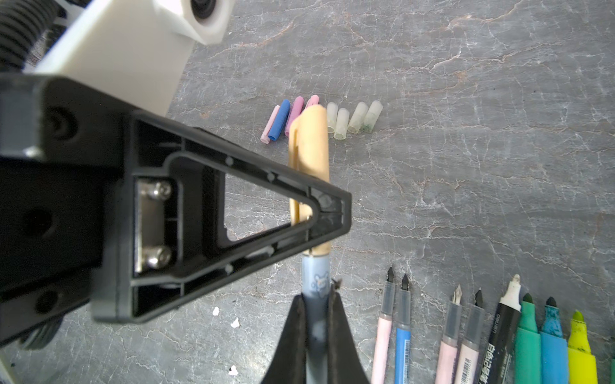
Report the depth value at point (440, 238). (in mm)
Approx. 216 millimetres
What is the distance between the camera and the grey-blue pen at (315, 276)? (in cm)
Approx. 8.7 centimetres
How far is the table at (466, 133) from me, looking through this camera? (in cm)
Approx. 24.2 centimetres
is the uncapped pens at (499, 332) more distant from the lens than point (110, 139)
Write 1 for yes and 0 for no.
1
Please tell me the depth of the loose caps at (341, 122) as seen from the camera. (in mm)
Approx. 276 millimetres
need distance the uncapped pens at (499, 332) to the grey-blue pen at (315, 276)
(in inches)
Approx. 7.3 inches
